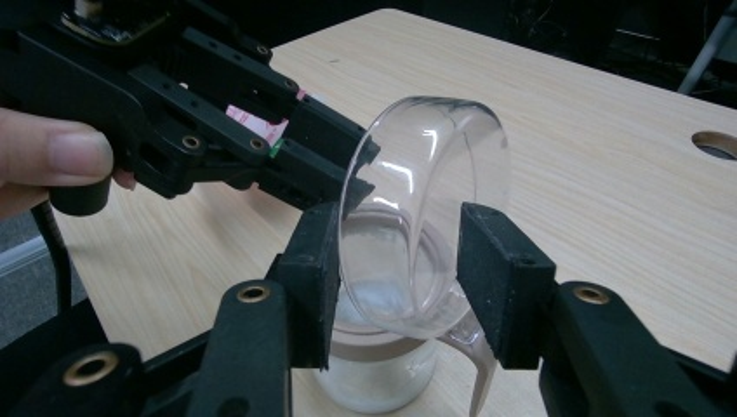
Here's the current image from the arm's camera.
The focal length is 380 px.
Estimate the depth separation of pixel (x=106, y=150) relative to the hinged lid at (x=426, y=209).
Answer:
2.8 cm
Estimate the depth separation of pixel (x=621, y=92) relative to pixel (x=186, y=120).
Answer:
32.1 cm
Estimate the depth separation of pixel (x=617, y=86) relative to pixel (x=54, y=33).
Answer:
34.9 cm
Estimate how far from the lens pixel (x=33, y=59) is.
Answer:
11.1 cm
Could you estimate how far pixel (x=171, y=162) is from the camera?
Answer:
12.8 cm
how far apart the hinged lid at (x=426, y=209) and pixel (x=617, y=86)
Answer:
49.4 cm
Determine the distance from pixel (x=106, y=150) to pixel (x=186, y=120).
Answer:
2.7 cm
